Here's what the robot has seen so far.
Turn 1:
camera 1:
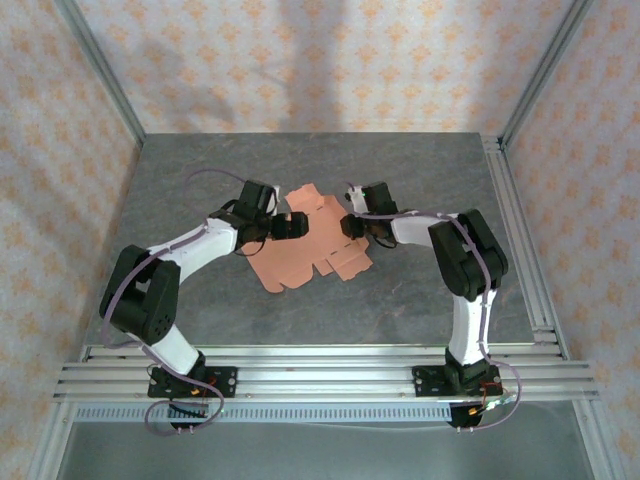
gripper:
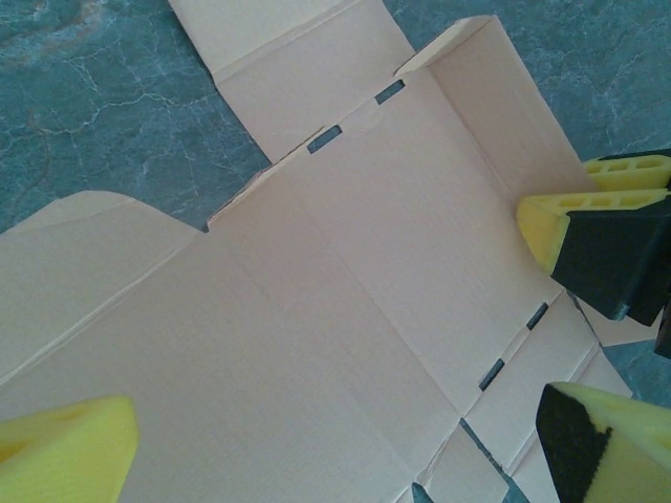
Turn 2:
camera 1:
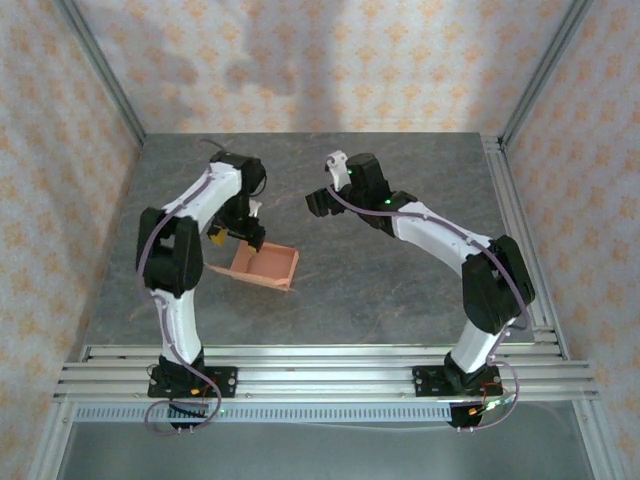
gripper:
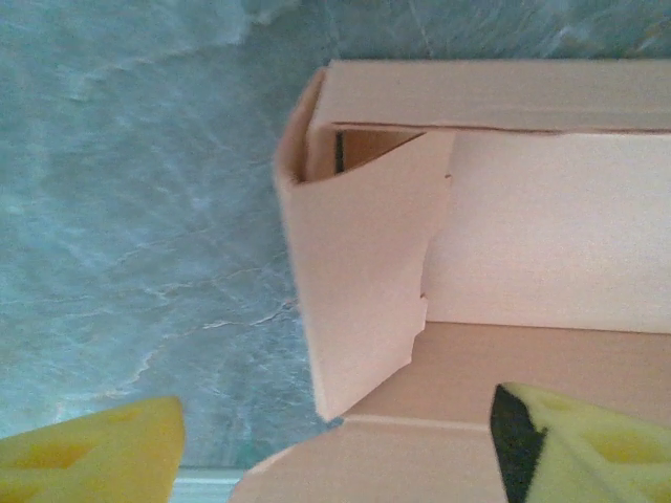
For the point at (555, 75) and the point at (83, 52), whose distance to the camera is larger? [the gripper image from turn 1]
the point at (555, 75)
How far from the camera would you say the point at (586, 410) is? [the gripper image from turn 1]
0.072 metres
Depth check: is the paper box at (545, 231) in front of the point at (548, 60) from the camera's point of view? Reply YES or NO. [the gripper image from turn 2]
NO
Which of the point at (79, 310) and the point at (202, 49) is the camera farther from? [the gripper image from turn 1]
the point at (202, 49)
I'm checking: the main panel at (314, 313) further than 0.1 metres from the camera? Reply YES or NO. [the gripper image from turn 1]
YES
